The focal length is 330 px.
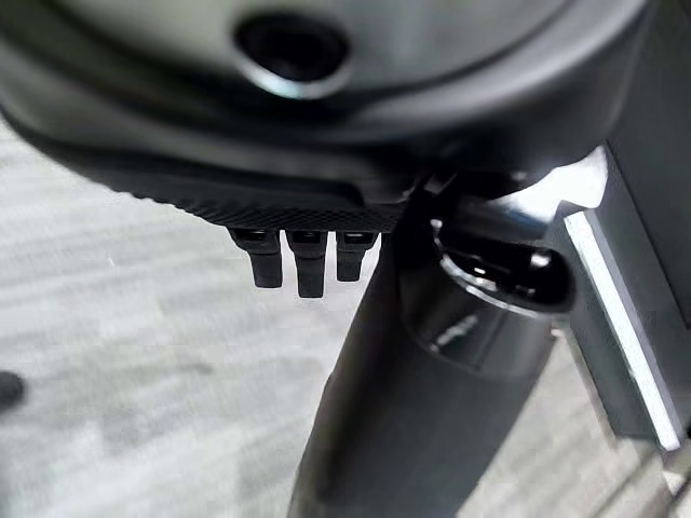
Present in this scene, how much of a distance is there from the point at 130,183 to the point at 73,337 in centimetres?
62.7

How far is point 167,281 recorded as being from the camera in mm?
592

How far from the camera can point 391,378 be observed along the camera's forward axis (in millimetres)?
84

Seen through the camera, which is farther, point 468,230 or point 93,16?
point 468,230

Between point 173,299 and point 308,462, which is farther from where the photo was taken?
point 173,299

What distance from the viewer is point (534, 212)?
0.07 m

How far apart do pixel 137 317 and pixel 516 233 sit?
0.65m

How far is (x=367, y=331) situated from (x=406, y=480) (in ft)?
0.15

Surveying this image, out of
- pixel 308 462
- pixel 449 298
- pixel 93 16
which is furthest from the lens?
pixel 308 462

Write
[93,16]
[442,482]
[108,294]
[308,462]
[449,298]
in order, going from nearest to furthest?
[93,16], [449,298], [442,482], [308,462], [108,294]

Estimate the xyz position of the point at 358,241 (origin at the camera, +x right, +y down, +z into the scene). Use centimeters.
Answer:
(-0.1, -1.2, 13.5)

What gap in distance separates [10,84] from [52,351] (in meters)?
0.65

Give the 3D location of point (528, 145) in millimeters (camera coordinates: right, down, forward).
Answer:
(30, -23, 59)

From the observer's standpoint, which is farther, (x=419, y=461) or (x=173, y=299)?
(x=173, y=299)

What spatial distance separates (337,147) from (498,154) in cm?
3.0

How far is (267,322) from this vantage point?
64.1cm

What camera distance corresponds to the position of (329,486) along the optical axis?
108 millimetres

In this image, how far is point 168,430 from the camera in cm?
53.8

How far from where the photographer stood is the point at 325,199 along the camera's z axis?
0.07 m

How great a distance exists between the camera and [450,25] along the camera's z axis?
4.4 centimetres

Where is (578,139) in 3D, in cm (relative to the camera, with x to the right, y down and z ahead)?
(4.0, -2.4, 6.0)

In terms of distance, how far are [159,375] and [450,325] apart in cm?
62.1

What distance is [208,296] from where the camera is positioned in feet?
2.01
